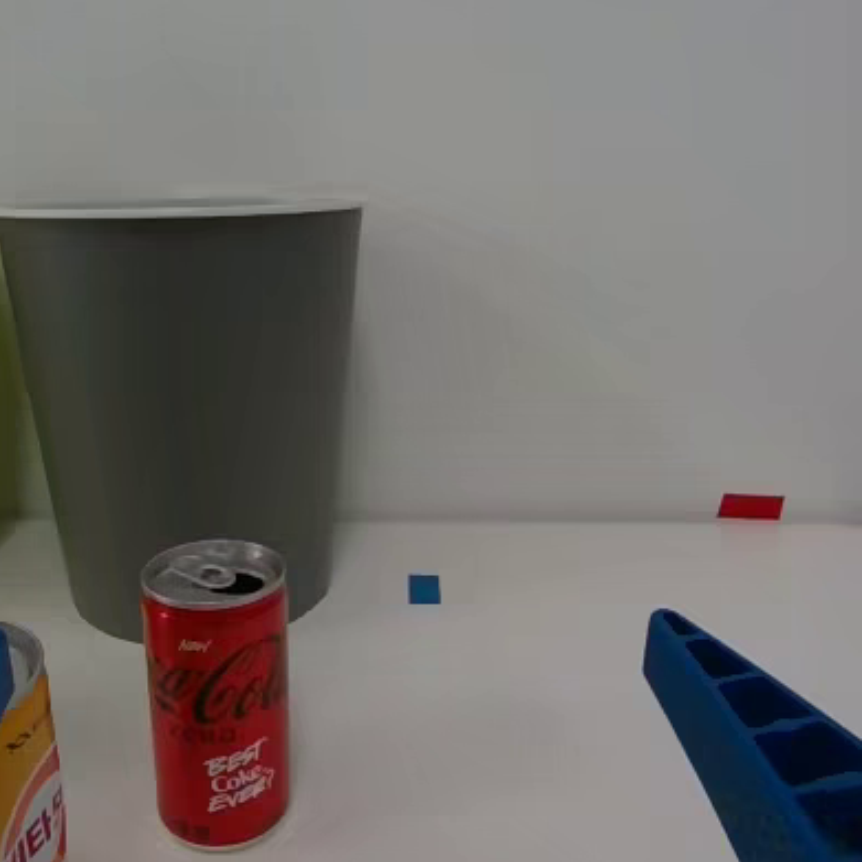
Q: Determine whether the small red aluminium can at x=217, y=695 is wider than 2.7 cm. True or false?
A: true
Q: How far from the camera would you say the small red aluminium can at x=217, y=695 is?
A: 30.3 cm
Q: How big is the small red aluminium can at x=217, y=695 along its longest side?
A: 11.3 cm
